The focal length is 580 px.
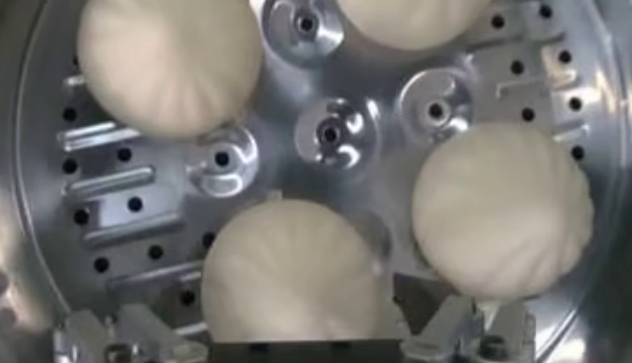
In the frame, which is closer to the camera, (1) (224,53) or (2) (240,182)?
(1) (224,53)

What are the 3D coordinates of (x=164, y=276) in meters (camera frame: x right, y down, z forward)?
(-0.067, 0.042, 0.251)

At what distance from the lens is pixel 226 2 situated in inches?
8.78

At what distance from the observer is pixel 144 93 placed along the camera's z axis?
213 mm

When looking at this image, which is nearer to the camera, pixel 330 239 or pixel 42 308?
pixel 42 308

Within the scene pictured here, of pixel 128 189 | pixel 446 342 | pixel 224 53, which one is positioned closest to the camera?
pixel 446 342

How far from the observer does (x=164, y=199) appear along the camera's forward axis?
0.253 metres

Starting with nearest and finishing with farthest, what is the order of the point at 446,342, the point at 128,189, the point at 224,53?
the point at 446,342 → the point at 224,53 → the point at 128,189

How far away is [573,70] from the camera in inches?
10.71

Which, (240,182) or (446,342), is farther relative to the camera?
(240,182)

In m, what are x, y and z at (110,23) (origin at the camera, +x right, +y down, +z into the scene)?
(-0.077, -0.059, 0.210)

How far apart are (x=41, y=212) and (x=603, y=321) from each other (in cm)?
24.2

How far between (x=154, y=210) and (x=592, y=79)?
20.7cm

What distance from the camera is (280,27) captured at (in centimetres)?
26.4

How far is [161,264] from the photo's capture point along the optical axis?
0.252 m

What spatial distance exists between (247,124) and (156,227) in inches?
2.39

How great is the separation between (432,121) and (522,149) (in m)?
0.043

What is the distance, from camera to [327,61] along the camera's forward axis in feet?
0.865

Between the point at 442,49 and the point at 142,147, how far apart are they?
14.3cm

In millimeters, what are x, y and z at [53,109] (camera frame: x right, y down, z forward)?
(-117, -32, 249)

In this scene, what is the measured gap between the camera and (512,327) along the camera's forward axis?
6.68 inches

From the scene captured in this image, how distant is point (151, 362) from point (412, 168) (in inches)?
6.01

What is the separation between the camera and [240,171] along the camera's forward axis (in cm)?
25.6
